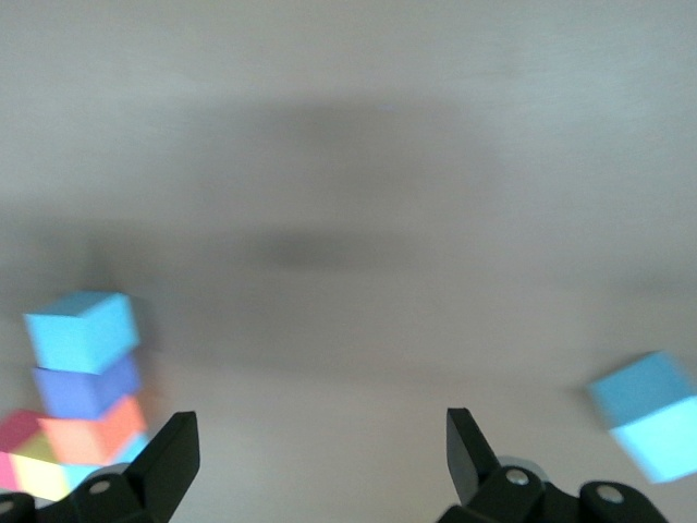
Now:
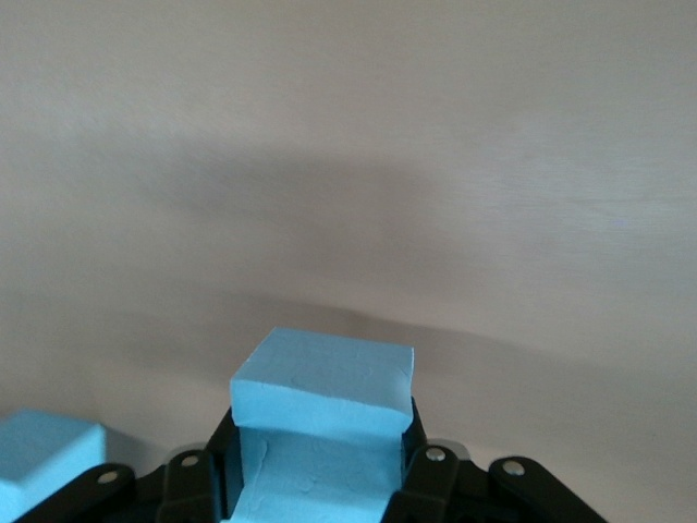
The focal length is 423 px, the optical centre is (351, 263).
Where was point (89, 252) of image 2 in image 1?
[87, 180]
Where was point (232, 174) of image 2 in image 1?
[154, 117]
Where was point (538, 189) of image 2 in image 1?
[328, 93]
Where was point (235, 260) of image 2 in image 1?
[169, 171]
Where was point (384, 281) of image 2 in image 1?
[255, 169]
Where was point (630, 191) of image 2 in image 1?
[382, 85]
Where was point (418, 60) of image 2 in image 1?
[240, 23]
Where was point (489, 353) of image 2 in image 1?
[325, 204]
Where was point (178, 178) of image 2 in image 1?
[124, 124]
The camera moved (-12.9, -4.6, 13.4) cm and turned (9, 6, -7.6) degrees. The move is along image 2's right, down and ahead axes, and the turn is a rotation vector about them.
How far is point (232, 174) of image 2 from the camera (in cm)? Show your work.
In image 1: (154, 117)
Lens distortion: small
Corrected for the turn = (154, 117) rotated by (-9, -6, 7.6) degrees = (125, 155)
Shift in x = 125 - 232 = -107 px
Pixels from centre = 125 - 351 = -226 px
Depth = (focal length * move right - pixels from centre * move ahead) / shift = (423 * (-12.9) - (-226) * 13.4) / (-107) = (-5456.7 - (-3028.4)) / (-107) = -2428.3 / (-107) = 22.7 cm
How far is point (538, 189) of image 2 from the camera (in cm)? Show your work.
In image 1: (328, 93)
Lens distortion: small
Corrected for the turn = (328, 93) rotated by (-9, -6, 7.6) degrees = (303, 161)
Shift in x = 303 - 538 = -235 px
Pixels from centre = 303 - 351 = -48 px
Depth = (focal length * move right - pixels from centre * move ahead) / shift = (423 * (-12.9) - (-48) * 13.4) / (-235) = (-5456.7 - (-643.2)) / (-235) = -4813.5 / (-235) = 20.5 cm
